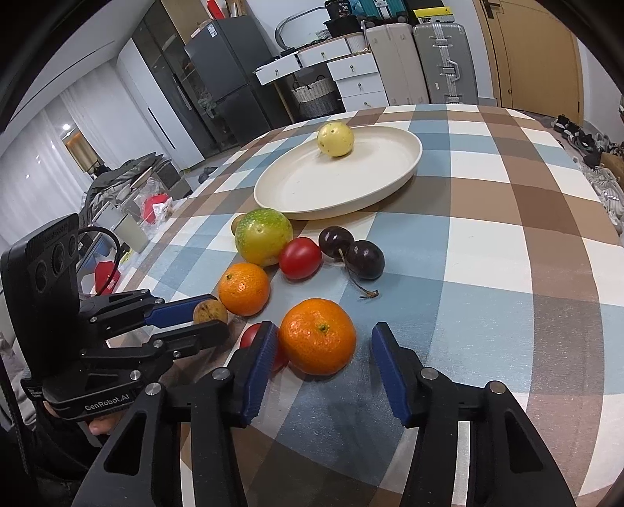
Which is farther from the spot the photo was taken from, the point at <373, 230> or the point at <327, 307>? Tell me briefly.
The point at <373, 230> is deeper.
Tell me the distance from the viewpoint to the point at <147, 362>. Tell me briefly.
Maybe 4.3 inches.
What distance is the point at <469, 286> from the camera at? Tell me briefly.
It's roughly 5.7 inches from the lens.
Is the camera closer to the point at <387, 380> than to the point at <331, 260>? (Y/N)
Y
How far from the point at <331, 260> is the point at <387, 380>? Tell me briefly.
About 5.1 inches, straight-line.
dist the point at <469, 286> to the point at <507, 239>? Tell me briefly.
Approximately 2.4 inches.
